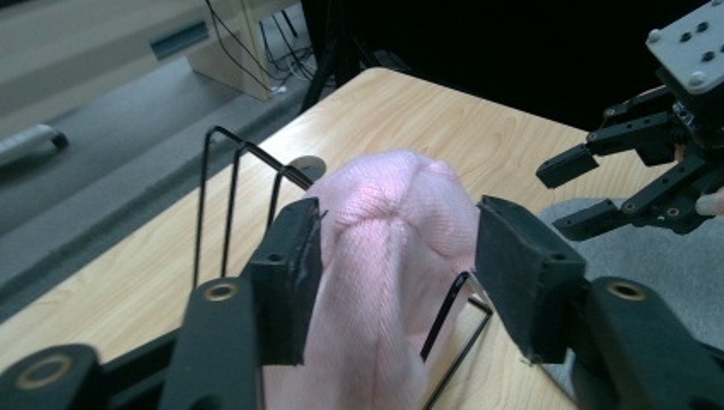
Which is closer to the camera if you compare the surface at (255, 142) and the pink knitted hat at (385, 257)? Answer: the pink knitted hat at (385, 257)
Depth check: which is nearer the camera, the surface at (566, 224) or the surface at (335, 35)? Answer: the surface at (566, 224)
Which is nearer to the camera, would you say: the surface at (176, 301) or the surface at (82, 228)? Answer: the surface at (176, 301)
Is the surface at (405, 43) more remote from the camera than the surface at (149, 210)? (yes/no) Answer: yes
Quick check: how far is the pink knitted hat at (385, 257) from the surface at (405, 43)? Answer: about 1.60 m
